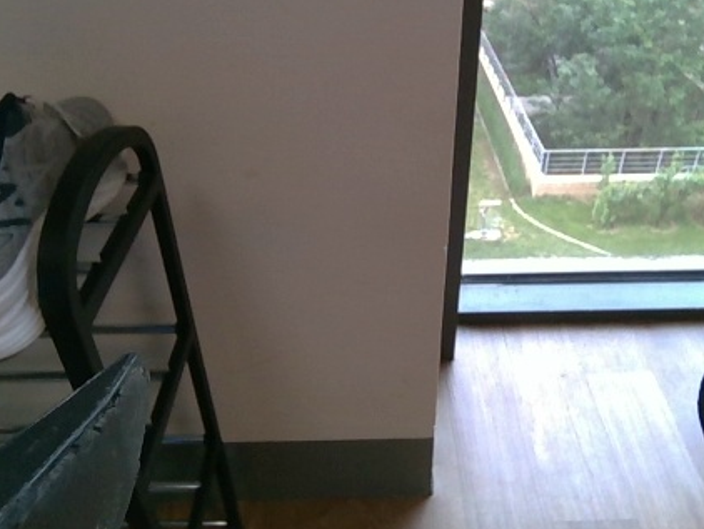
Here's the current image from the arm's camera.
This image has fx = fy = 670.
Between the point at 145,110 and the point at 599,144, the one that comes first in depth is the point at 145,110.
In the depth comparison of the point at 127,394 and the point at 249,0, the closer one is the point at 127,394.
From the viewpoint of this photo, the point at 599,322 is 110.4 centimetres away.
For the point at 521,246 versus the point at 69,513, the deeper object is the point at 521,246.
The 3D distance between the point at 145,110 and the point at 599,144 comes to 73.1 centimetres.
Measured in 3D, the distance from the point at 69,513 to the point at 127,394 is 1.7 centimetres.
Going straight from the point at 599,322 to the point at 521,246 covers 18.1 centimetres.
